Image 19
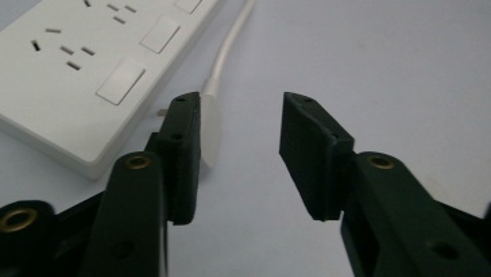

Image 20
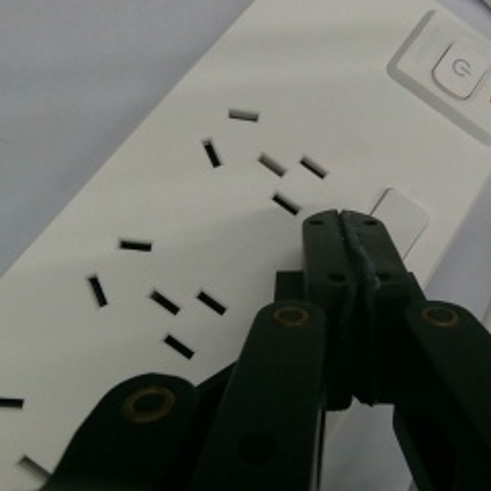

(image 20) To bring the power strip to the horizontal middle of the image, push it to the left.
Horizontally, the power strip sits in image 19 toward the left.
